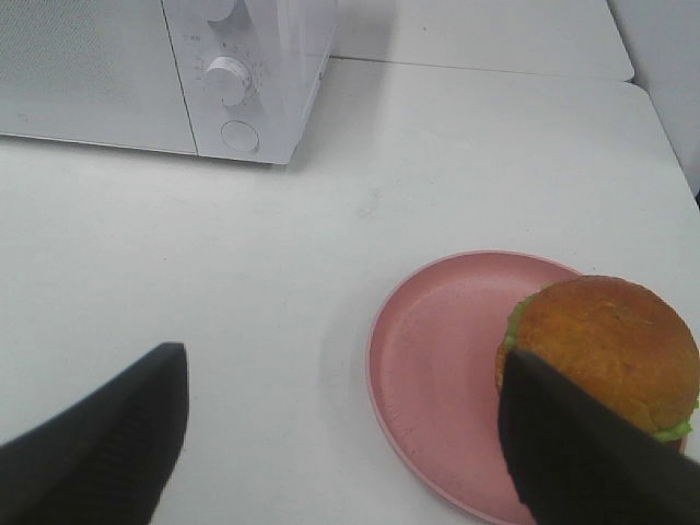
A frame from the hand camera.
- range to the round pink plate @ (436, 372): 38cm.
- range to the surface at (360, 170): 55cm.
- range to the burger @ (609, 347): 30cm.
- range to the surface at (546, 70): 67cm.
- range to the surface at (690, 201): 52cm.
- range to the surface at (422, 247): 48cm.
